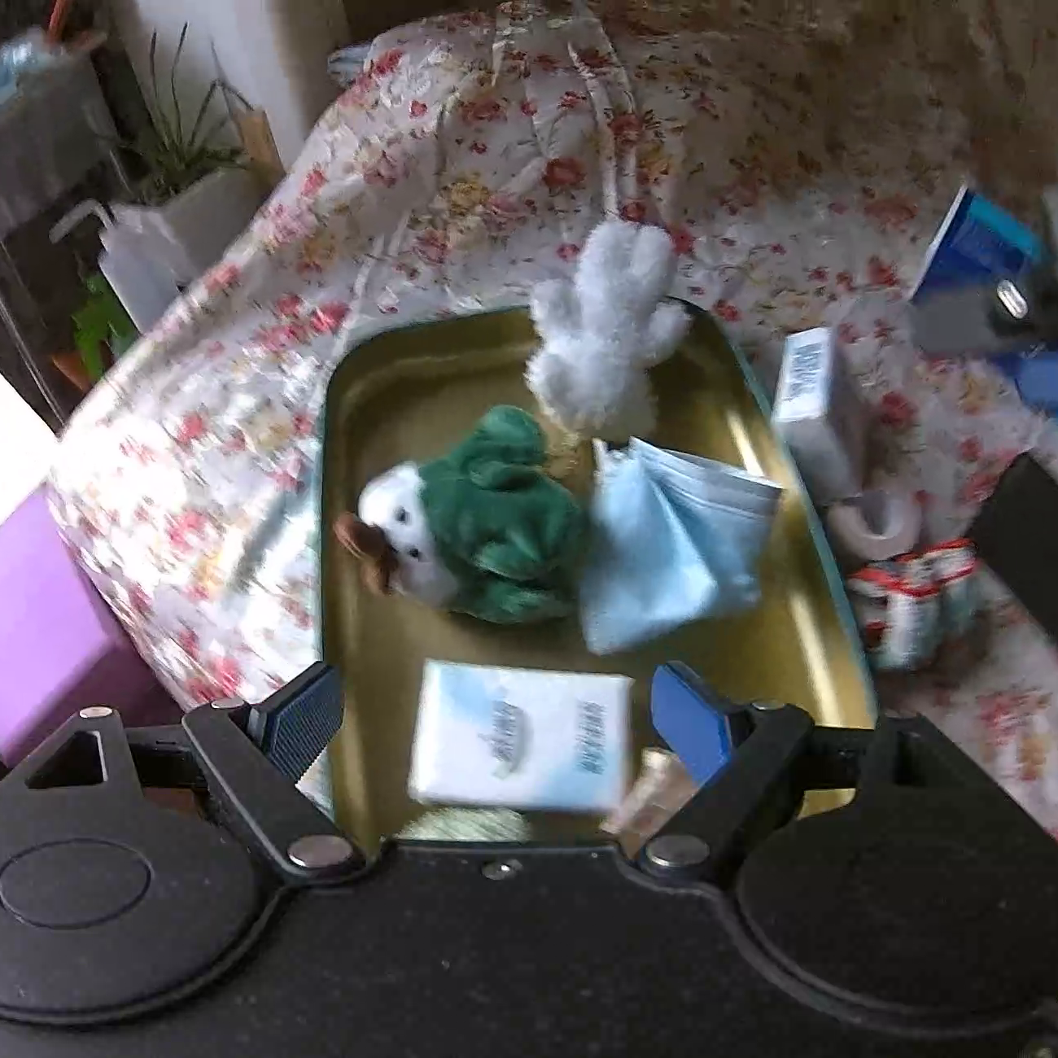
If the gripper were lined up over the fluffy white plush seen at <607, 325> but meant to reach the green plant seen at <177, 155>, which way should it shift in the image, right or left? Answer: left
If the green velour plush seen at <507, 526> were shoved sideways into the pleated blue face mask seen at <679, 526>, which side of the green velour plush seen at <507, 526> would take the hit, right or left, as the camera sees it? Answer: right
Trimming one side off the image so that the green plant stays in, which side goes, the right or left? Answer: right
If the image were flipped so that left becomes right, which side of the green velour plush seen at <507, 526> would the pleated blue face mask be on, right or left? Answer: left
